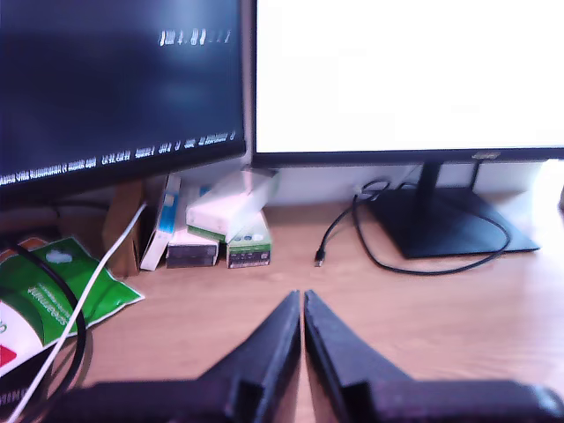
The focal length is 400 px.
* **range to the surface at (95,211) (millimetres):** 525
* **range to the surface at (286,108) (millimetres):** 409
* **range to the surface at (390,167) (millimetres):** 604
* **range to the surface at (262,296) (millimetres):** 407
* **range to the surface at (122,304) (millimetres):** 378
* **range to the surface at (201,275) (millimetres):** 432
